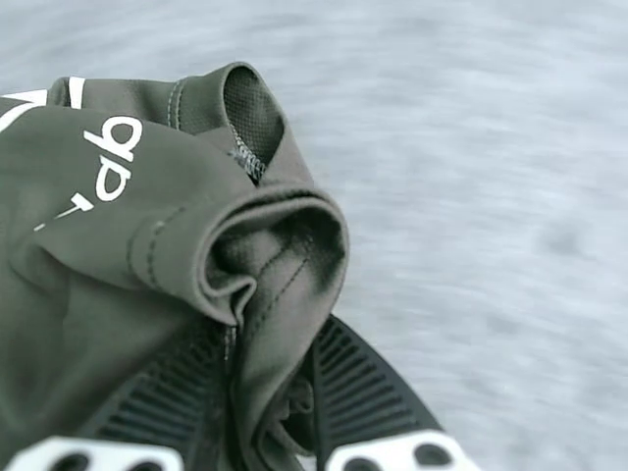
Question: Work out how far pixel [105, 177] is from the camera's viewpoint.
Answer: 12.5 centimetres

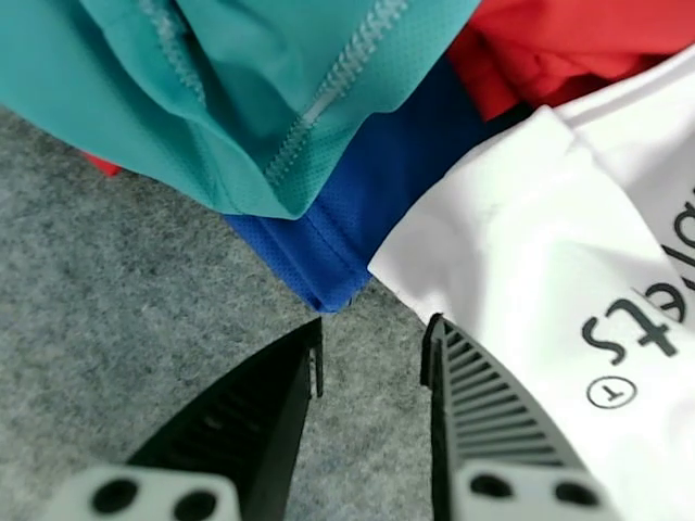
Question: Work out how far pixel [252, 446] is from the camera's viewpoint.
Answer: 8.7 centimetres

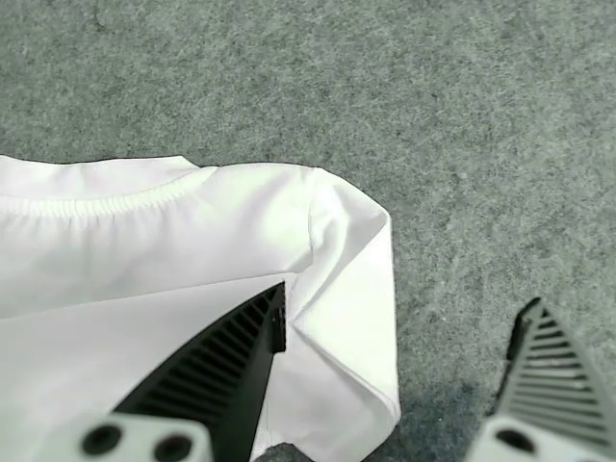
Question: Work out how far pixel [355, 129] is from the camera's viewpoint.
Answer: 19.2 centimetres

